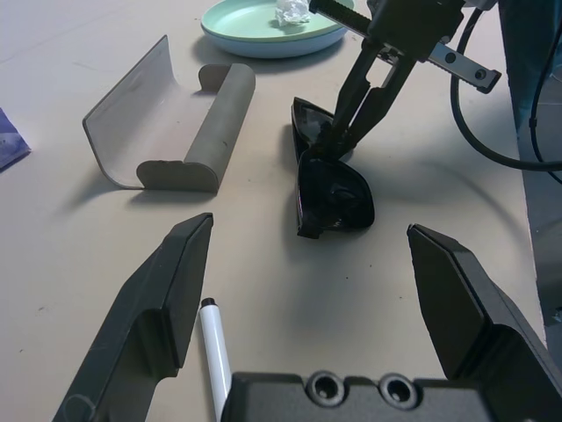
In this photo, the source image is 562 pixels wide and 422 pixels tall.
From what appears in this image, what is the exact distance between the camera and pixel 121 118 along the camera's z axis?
0.264 metres

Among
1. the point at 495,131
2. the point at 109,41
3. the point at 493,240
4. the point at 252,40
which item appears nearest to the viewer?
the point at 493,240

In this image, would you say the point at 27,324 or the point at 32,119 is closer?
the point at 27,324

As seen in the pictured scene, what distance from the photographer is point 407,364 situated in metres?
0.162

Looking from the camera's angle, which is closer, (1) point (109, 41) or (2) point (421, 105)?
(2) point (421, 105)

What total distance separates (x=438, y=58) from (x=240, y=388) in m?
0.222

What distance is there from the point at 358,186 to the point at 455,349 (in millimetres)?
155

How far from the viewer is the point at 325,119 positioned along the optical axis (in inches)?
11.09

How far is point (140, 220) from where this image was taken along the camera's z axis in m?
0.237

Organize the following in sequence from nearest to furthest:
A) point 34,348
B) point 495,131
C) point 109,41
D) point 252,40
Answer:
1. point 34,348
2. point 495,131
3. point 252,40
4. point 109,41

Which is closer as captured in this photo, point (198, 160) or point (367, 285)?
point (367, 285)

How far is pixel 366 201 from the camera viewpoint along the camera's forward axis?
0.747 ft

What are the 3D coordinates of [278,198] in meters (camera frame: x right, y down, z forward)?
(-0.001, -0.011, 0.245)

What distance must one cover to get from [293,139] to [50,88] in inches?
11.68

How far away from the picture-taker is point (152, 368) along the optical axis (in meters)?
0.083

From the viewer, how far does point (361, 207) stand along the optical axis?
22.4 cm

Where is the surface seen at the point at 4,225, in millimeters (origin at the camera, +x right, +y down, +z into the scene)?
(-192, 8, 239)

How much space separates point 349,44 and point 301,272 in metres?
0.340

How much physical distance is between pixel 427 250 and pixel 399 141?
0.197 m

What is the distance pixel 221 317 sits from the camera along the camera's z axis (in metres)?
0.184

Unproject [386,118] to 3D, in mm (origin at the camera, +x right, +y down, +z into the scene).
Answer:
(96, -86, 311)

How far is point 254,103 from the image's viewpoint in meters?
0.339

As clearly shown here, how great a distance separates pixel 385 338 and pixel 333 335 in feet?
0.085
